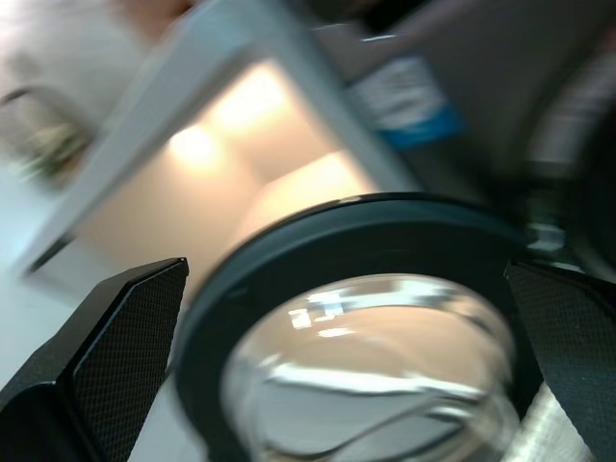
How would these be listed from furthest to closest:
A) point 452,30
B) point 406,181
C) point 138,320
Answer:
point 406,181 → point 452,30 → point 138,320

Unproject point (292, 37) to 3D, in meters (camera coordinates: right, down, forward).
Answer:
(-0.011, -0.152, 0.288)

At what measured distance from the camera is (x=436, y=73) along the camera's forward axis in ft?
0.930

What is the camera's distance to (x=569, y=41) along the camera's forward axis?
0.237 meters

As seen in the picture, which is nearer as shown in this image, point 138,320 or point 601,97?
point 138,320

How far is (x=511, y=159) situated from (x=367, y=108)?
5.15 inches

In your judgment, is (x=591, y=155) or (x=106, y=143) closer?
(x=591, y=155)

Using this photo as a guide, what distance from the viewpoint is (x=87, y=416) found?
0.210 feet

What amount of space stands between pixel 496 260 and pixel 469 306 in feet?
0.159

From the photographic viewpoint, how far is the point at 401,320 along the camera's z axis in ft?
1.079

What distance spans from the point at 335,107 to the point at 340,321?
184mm

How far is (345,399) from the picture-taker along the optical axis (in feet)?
1.097

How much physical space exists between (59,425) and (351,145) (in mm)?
313

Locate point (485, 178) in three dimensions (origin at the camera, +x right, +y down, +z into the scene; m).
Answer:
(0.164, -0.052, 0.344)

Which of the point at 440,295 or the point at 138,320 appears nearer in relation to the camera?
the point at 138,320

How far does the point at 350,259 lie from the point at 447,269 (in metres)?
0.088

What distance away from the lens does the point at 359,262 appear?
0.319 m

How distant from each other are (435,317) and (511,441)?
0.431 feet

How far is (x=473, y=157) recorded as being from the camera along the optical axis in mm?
330

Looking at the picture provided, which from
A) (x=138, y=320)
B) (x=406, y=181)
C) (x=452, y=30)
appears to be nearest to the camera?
(x=138, y=320)

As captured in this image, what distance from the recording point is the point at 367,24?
0.274 meters

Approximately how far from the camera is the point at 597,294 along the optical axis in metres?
0.078

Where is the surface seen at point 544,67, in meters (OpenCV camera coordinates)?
(0.162, -0.114, 0.254)
